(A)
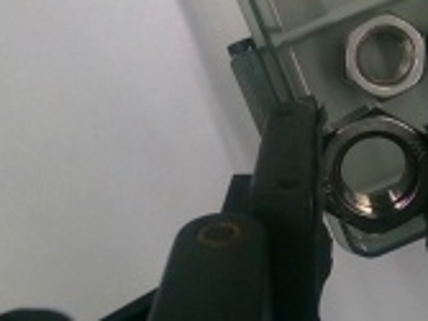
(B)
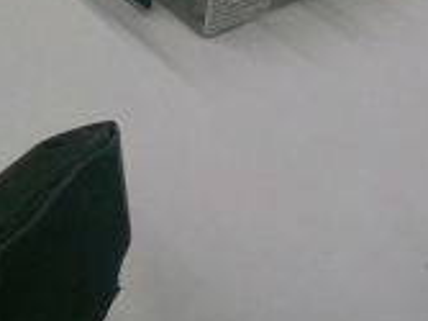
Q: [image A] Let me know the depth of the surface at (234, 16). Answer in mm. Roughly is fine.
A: 148 millimeters
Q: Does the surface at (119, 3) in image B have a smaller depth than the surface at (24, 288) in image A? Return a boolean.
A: false
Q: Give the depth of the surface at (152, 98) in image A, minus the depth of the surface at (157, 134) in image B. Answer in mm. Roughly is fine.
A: -29 millimeters
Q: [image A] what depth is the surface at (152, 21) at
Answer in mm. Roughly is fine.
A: 151 millimeters
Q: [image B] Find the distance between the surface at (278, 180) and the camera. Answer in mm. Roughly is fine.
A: 178 millimeters
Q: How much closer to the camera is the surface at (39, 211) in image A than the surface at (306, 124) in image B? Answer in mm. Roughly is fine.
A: 30 millimeters
